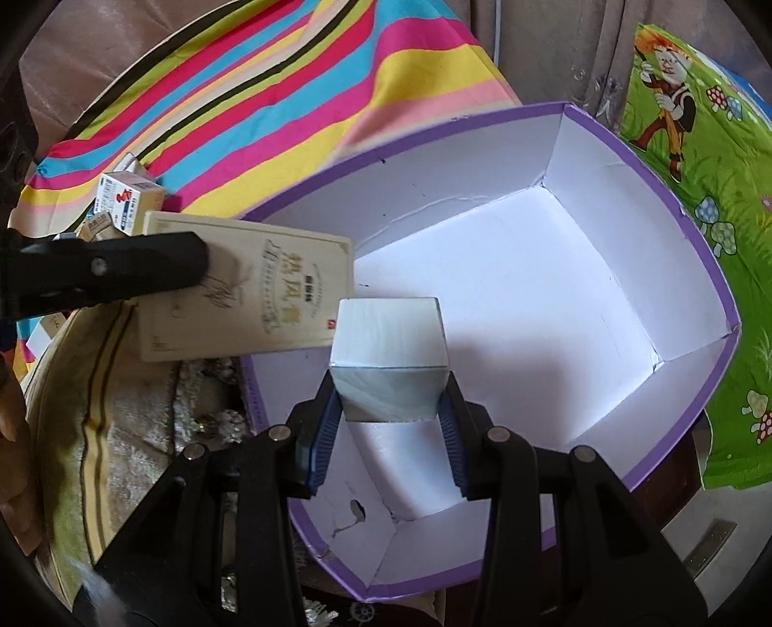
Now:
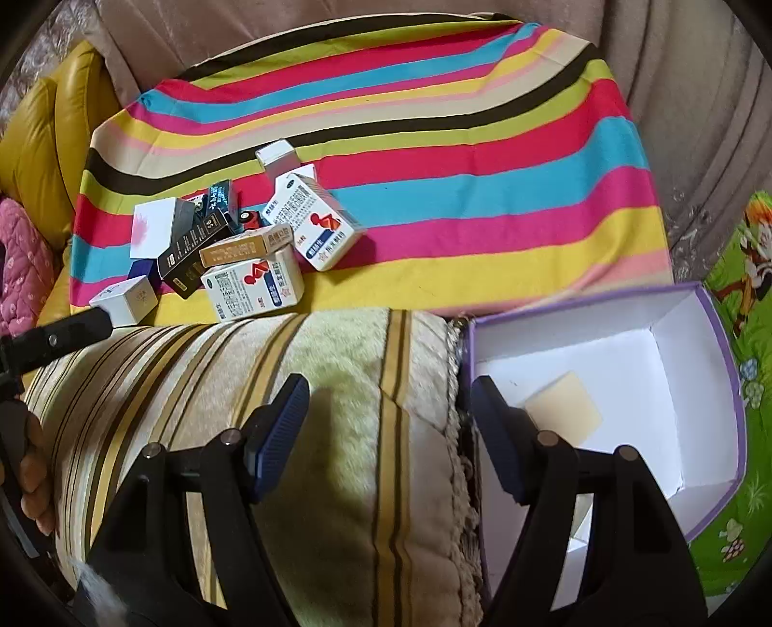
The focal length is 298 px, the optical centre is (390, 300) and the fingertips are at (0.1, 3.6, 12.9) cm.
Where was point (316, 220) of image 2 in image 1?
[119, 199]
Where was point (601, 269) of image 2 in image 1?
[373, 116]
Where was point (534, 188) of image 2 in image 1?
[324, 87]
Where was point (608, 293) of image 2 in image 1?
[400, 136]
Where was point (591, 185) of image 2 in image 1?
[374, 55]
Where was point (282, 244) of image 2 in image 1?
[102, 226]
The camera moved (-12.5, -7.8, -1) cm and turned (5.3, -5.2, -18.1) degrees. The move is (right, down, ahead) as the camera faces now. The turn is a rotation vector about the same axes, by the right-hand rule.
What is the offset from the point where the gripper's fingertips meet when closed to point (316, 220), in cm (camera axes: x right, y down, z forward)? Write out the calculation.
Match in image 1: (119, 199)
Lens distortion: too large to triangulate
Depth by eye ≈ 19.9 cm
Right of the camera ≈ -5.2 cm
Down from the camera ≈ -5.6 cm
Offset = (right, down, depth) - fingertips = (-5.2, -5.6, 19.9) - (0.1, 3.6, 12.9) = (-5.3, -9.2, 7.0) cm
Between the fingers? no
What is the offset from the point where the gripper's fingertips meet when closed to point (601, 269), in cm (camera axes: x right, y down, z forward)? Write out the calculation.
Match in image 1: (373, 116)
Lens distortion: too large to triangulate
Depth by eye ≈ 19.1 cm
Right of the camera ≈ 16.7 cm
Down from the camera ≈ -2.4 cm
Offset = (right, down, depth) - fingertips = (16.7, -2.4, 19.1) - (0.1, 3.6, 12.9) = (16.6, -6.0, 6.2) cm
Between the fingers? no
